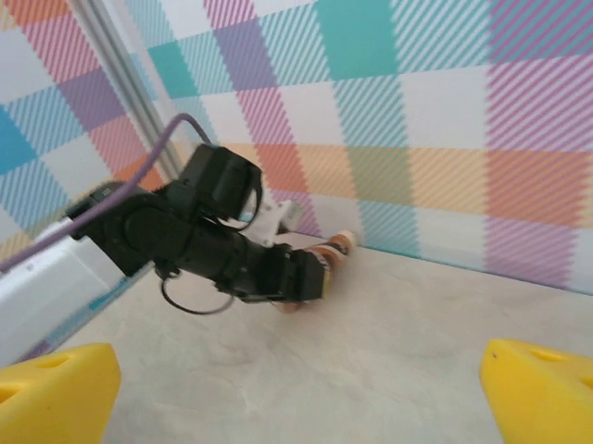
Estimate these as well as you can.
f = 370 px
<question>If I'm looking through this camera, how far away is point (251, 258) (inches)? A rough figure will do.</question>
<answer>Somewhere near 15 inches.</answer>
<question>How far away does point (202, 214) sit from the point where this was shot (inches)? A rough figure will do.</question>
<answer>14 inches or so.</answer>
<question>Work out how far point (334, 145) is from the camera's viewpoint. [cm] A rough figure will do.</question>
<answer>50 centimetres from the camera.</answer>
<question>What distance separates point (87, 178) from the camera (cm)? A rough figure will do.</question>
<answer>It's about 66 centimetres away.</answer>
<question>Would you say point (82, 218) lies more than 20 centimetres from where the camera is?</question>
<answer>Yep.</answer>
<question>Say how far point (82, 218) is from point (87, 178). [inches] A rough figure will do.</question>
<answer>Approximately 18 inches.</answer>
